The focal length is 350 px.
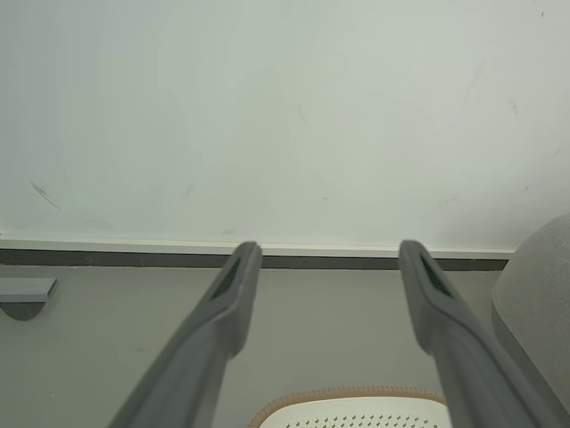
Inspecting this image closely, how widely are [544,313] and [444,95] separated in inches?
16.81

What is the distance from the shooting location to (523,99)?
25.36 inches

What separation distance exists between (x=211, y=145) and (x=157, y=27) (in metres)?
0.204

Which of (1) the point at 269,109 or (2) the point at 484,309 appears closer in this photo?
(1) the point at 269,109

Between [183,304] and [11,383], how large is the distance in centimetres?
28.9

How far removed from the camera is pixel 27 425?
0.509 meters

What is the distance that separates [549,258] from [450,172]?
0.908 feet

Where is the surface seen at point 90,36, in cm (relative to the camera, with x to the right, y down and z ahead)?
(-29.9, -27.5, 56.1)

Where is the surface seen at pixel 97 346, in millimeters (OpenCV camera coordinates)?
(-329, 234, 628)

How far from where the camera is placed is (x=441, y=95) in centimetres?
63.4

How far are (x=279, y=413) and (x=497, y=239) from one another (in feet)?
2.419

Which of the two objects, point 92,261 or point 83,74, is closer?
point 83,74

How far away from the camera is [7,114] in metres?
0.617

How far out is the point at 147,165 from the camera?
68.1cm

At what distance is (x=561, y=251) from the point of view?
19.74 inches

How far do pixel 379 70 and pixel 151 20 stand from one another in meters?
0.381

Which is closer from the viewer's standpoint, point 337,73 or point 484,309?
point 337,73

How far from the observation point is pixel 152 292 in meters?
0.743

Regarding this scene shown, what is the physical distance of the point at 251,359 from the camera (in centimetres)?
62.4

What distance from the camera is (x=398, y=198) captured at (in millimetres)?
756

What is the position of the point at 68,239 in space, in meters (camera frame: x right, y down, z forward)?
(-0.449, 0.054, 0.757)
